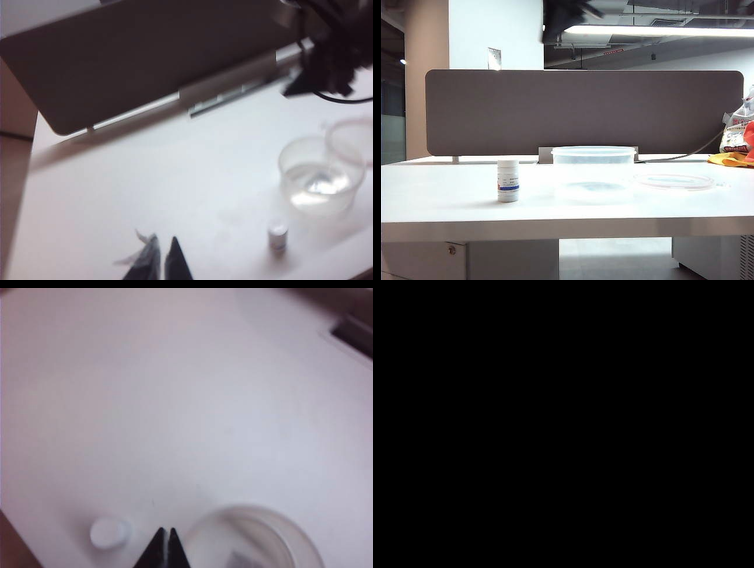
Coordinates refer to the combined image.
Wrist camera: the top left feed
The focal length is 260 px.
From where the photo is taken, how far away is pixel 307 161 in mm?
610

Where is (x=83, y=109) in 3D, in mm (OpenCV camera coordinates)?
(-315, -90, 776)

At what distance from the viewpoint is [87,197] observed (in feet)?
2.127

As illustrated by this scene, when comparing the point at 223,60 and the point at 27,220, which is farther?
the point at 223,60

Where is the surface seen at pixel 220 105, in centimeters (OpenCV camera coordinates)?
(9.0, -11.0, 83.2)

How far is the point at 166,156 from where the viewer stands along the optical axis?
709 mm

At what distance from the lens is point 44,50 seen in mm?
645

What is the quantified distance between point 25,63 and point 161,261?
1.837 feet

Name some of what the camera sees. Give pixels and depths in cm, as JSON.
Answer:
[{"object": "bottle", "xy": [278, 236], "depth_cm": 44.4}, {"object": "lid", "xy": [353, 136], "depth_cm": 63.5}, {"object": "round box", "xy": [319, 183], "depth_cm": 56.0}]

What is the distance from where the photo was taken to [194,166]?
0.661 m

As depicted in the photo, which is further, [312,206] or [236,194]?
[236,194]

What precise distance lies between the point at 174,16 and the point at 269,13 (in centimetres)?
30.4

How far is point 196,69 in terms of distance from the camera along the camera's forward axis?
832mm

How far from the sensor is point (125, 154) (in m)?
0.745

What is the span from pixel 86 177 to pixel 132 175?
0.423 feet

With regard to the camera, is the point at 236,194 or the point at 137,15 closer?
the point at 236,194

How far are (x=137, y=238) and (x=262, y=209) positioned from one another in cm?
26.1

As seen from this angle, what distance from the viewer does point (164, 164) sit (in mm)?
686
